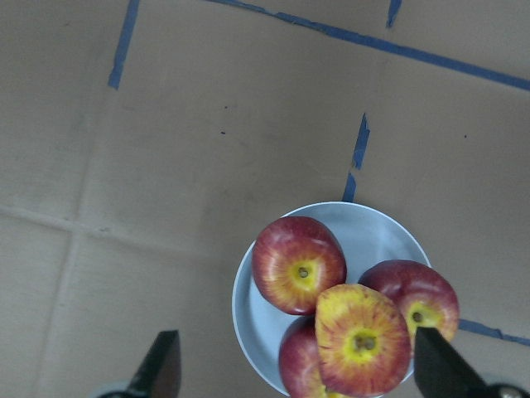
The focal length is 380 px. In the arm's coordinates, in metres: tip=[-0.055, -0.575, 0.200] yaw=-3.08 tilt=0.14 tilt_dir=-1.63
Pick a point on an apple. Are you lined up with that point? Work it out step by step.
Apple: at (299, 260)
Spot straight below the gripper: (281, 286)
Gap right in the picture ≈ 0.014 m
Gap up in the picture ≈ 0.019 m
Picture right, in the arm's axes = (cos(yaw), sin(yaw)) = (cos(-3.08), sin(-3.08)) = (-0.998, -0.062)
Picture up, in the arm's axes = (-sin(yaw), cos(yaw)) = (0.062, -0.998)
Move = gap right * picture right + gap up * picture up = 0.014 * (-0.998, -0.062) + 0.019 * (0.062, -0.998) = (-0.013, -0.020) m
Goal = tip + move = (-0.055, -0.575) + (-0.013, -0.020) = (-0.068, -0.595) m
Length of the move = sqrt((-0.013)^2 + (-0.020)^2) = 0.024 m
Lined up (within 0.02 m)? 0.024 >= 0.02, so no
